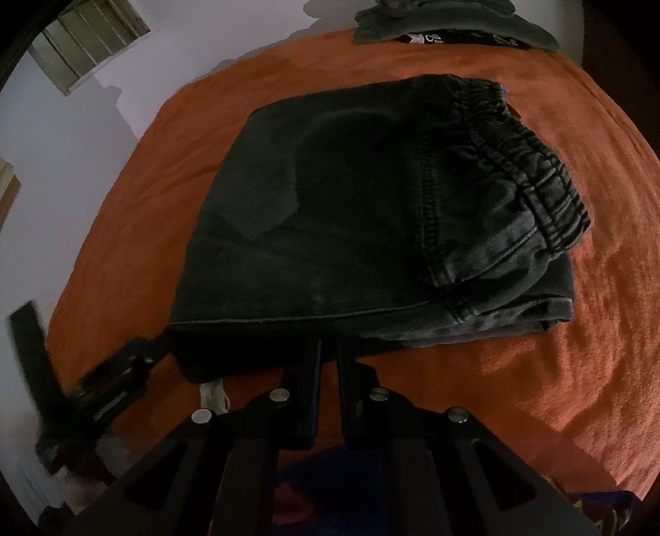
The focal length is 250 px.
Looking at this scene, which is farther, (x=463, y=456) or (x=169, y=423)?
(x=169, y=423)

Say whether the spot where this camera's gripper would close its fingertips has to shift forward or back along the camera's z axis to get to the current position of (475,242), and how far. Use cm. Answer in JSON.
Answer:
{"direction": "back", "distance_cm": 3.7}

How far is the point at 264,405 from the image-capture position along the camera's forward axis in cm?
7.2

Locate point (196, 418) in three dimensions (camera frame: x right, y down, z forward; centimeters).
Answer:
(-4.2, 4.6, 6.4)

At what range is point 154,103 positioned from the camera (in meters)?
0.698

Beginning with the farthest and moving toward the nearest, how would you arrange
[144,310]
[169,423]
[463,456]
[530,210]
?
1. [144,310]
2. [169,423]
3. [530,210]
4. [463,456]

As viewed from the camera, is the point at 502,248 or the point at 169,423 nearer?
the point at 502,248

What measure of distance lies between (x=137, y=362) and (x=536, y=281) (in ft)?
1.013

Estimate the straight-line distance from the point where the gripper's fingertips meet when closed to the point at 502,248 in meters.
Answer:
0.095

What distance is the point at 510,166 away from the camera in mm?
87

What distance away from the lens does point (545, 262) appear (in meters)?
0.085

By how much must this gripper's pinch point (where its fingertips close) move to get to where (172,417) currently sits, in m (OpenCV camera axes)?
(-0.159, 0.107, 0.062)

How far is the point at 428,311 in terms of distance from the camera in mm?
107

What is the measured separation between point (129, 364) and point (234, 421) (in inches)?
7.55

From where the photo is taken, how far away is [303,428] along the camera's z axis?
6.7cm

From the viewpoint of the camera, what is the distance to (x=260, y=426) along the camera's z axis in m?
0.063

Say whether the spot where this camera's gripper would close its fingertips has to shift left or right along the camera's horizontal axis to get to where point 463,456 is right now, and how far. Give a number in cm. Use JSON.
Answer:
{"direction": "right", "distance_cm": 3.5}

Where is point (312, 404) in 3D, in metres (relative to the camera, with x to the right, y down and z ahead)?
(-0.005, 0.043, 0.077)

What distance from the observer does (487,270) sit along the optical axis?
0.308 feet

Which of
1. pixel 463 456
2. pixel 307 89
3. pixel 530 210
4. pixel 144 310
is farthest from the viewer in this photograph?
pixel 307 89

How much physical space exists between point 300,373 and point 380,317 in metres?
0.045

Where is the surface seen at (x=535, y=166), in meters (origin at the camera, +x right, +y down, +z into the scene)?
(0.092, -0.049, 0.078)

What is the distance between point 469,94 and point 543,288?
124mm

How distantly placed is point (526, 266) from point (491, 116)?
87mm

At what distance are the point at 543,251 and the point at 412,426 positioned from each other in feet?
0.313

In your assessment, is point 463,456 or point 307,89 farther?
point 307,89

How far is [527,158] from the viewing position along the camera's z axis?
0.080 metres
